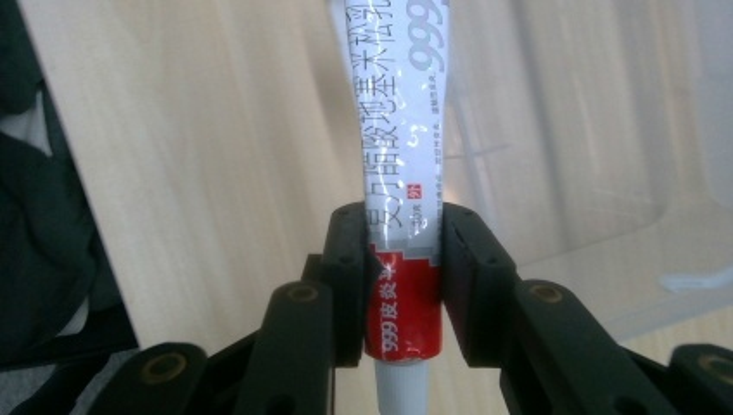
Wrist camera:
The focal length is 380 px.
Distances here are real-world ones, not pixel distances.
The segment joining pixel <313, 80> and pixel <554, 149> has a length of 17.3 cm.
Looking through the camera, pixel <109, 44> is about 22.8 cm away.
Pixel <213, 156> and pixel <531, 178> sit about 21.7 cm from each other.
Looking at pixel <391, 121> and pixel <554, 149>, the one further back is pixel <554, 149>.
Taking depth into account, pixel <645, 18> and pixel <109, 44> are 35.4 cm apart.
